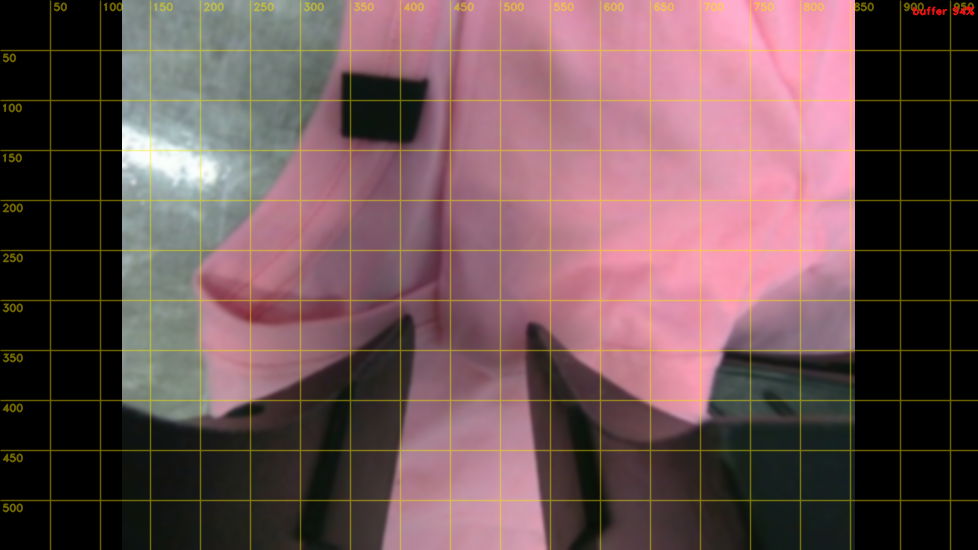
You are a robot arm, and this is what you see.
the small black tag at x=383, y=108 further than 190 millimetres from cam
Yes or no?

no

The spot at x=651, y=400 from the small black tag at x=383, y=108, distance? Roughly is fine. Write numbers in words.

one hundred forty-six millimetres

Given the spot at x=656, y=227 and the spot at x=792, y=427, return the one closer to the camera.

the spot at x=792, y=427

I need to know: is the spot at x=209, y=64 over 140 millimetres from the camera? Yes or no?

no

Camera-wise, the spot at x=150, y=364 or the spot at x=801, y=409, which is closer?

the spot at x=150, y=364

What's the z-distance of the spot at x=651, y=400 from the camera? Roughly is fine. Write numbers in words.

one hundred seventy-nine millimetres

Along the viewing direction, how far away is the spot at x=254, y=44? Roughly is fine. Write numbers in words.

one hundred seven millimetres

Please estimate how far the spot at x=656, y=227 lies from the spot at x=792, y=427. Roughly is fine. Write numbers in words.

one hundred forty-six millimetres

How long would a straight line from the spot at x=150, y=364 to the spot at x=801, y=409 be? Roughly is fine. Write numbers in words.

two hundred forty millimetres

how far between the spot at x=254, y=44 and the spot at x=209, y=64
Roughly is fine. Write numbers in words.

twelve millimetres

